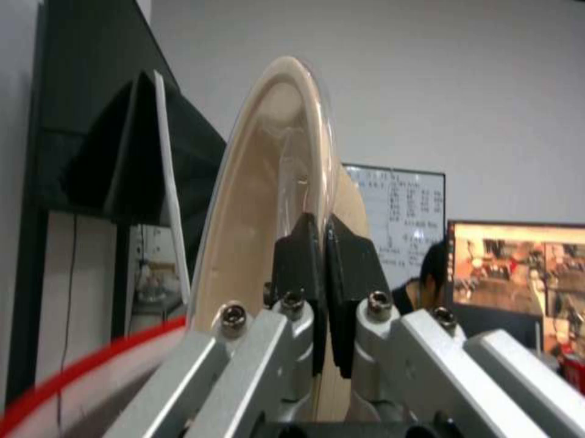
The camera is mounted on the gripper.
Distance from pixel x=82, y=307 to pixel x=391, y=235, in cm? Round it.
215cm

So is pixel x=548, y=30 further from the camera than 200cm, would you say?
yep

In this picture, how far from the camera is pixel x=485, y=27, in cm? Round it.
265cm

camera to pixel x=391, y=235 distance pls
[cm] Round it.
249cm

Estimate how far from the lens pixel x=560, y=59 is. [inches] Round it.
106in

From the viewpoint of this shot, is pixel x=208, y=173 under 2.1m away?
yep

